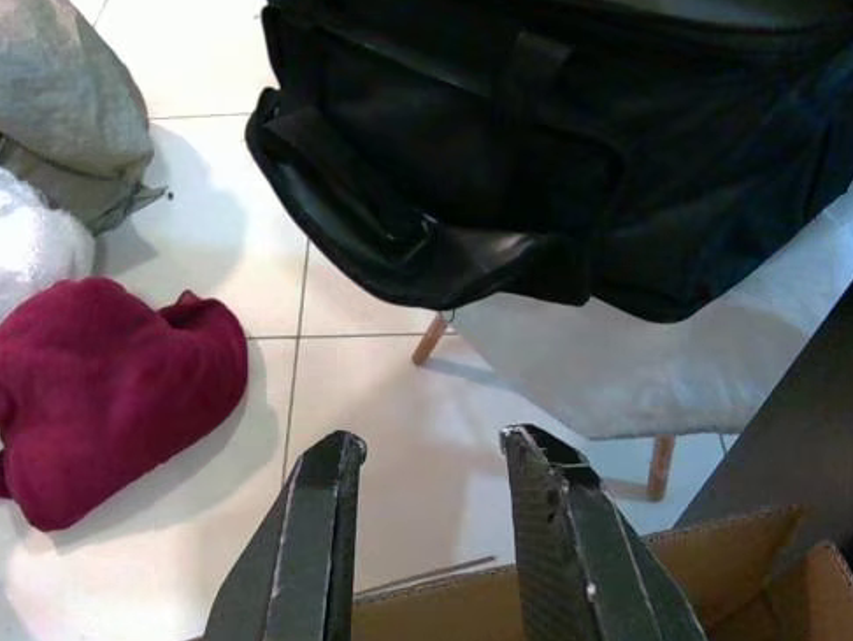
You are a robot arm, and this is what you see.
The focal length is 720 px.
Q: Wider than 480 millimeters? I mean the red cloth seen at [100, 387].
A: No
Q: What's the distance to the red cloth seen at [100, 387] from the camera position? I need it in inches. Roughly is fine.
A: 33 inches
